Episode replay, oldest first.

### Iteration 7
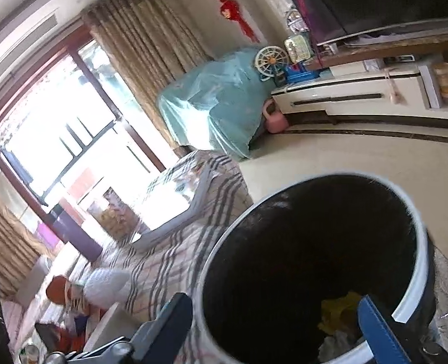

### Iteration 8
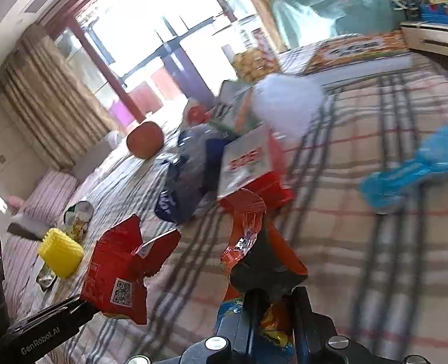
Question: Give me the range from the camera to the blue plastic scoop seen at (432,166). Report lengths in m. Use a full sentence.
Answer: The estimated depth of the blue plastic scoop seen at (432,166) from the camera is 0.12 metres.

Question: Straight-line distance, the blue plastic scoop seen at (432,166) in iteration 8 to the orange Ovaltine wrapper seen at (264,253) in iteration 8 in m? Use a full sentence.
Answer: Measured in 3D, the distance from the blue plastic scoop seen at (432,166) in iteration 8 to the orange Ovaltine wrapper seen at (264,253) in iteration 8 is 0.12 metres.

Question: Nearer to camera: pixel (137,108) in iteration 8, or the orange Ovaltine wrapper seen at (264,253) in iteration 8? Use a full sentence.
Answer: Of pixel (137,108) in iteration 8 and the orange Ovaltine wrapper seen at (264,253) in iteration 8, the lower depth value goes to the orange Ovaltine wrapper seen at (264,253) in iteration 8.

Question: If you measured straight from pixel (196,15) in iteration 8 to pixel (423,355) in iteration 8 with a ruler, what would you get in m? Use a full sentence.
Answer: The straight-line distance between pixel (196,15) in iteration 8 and pixel (423,355) in iteration 8 is 4.22 metres.

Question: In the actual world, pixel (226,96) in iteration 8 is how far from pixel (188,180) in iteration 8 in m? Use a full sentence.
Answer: As the crow flies, pixel (226,96) in iteration 8 to pixel (188,180) in iteration 8 is 0.08 metres.

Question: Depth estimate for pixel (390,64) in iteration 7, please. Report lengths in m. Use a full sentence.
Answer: Seen from the camera, pixel (390,64) in iteration 7 lies at a depth of 1.02 metres.

